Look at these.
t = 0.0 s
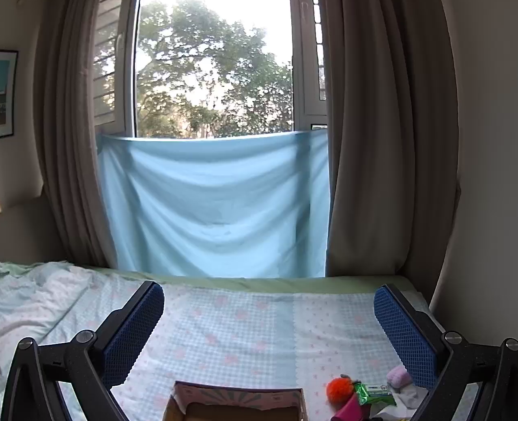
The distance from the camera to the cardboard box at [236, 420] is 46.4 cm.
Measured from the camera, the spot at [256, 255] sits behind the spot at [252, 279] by 22.1 cm.
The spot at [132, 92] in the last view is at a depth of 112.9 cm.
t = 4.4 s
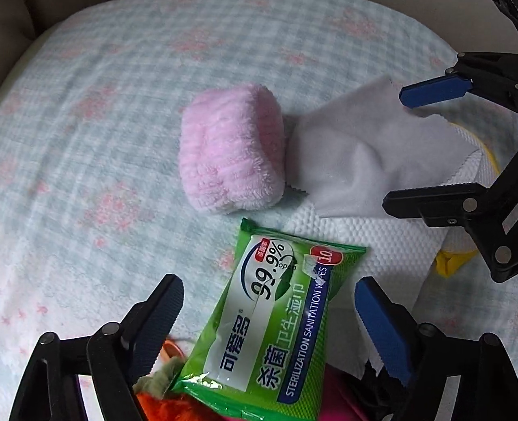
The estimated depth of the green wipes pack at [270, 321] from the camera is 10.5 cm.
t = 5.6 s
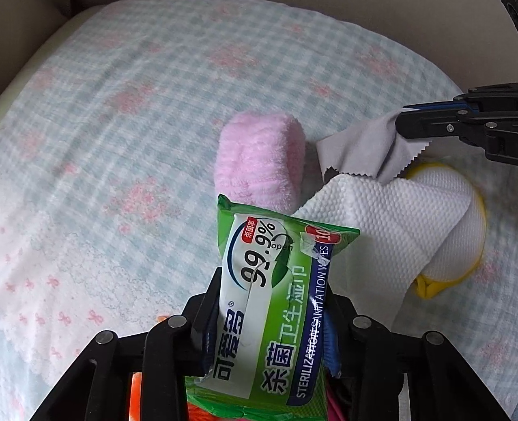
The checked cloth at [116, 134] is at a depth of 20.7 cm.
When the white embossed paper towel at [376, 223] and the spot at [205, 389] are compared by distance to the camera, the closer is the spot at [205, 389].
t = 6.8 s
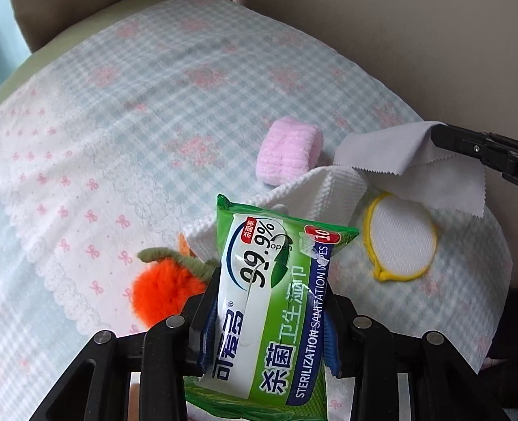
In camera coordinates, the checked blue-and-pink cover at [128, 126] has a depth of 26.2 cm.
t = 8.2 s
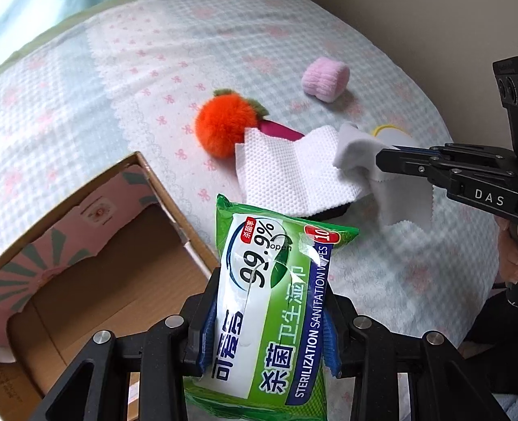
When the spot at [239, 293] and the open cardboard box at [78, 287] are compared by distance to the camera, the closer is the spot at [239, 293].
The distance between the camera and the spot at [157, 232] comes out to 25.5 cm.
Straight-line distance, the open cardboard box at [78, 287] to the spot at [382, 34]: 87.4 cm.
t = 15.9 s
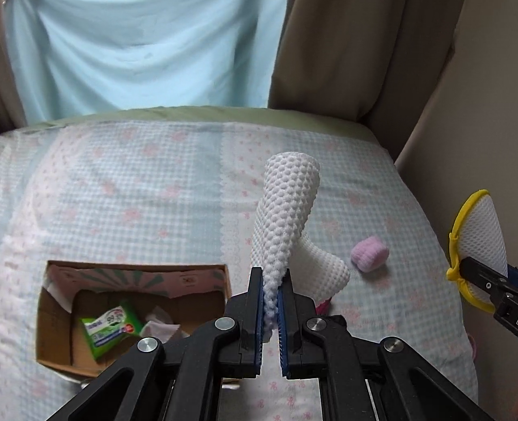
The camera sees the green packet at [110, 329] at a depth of 31.7 cm.
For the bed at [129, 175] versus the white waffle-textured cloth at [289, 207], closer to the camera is the white waffle-textured cloth.
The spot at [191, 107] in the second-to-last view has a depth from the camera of 31.4 cm.
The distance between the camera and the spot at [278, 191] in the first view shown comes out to 119.1 cm.
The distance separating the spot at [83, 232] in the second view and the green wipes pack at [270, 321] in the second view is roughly 16.0 cm.
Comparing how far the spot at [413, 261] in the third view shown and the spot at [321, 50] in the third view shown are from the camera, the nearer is the spot at [413, 261] in the third view shown.
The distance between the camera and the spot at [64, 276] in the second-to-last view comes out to 21.5 cm.
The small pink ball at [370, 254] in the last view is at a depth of 44.5 cm.
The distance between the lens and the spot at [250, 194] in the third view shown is 15.4 cm.
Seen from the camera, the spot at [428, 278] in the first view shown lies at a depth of 94.9 cm.
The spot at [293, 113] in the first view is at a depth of 109.4 cm.
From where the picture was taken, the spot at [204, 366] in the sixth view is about 5.5 cm away.
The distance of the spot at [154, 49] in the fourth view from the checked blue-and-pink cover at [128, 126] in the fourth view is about 15.2 cm.
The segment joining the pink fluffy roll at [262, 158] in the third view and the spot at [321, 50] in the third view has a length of 18.9 cm.
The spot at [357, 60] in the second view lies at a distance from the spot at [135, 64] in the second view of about 21.3 cm.
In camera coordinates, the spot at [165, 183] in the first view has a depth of 123.3 cm.
